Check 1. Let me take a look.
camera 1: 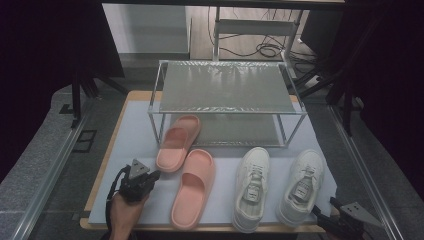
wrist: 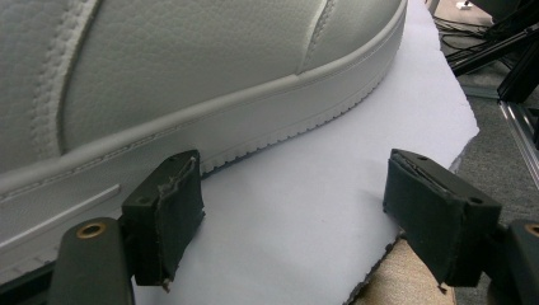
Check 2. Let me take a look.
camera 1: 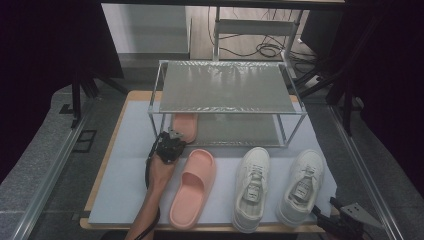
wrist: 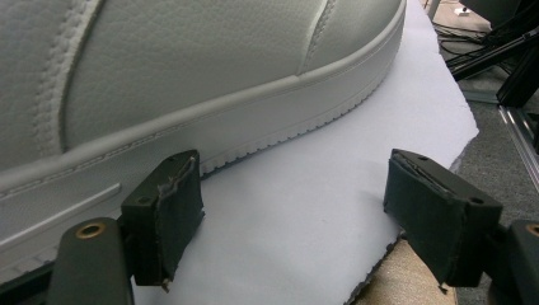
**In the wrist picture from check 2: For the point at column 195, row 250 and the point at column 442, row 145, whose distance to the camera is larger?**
The point at column 442, row 145

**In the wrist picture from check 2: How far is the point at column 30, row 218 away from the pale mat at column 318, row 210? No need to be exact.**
Approximately 9 cm

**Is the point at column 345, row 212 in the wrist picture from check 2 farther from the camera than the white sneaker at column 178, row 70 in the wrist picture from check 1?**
Yes

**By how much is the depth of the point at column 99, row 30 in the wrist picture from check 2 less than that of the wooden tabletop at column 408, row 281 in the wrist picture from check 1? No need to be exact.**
4 cm

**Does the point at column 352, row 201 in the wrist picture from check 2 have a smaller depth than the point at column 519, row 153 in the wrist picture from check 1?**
Yes

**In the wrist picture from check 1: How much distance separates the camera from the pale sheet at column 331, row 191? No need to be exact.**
Approximately 11 cm

